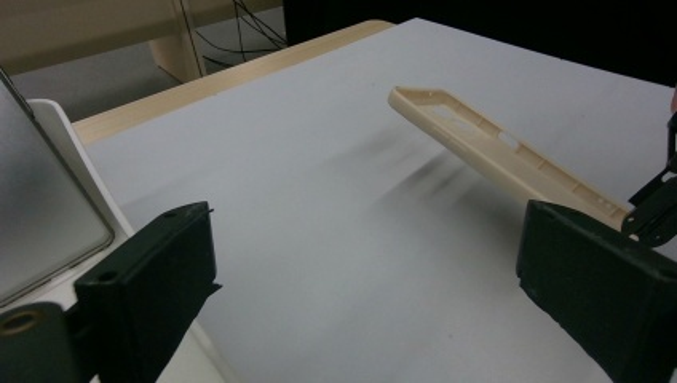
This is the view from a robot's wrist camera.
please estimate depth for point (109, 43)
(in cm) 136.5 cm
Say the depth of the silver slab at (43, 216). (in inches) 8.7 in
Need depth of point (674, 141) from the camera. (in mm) 189 mm
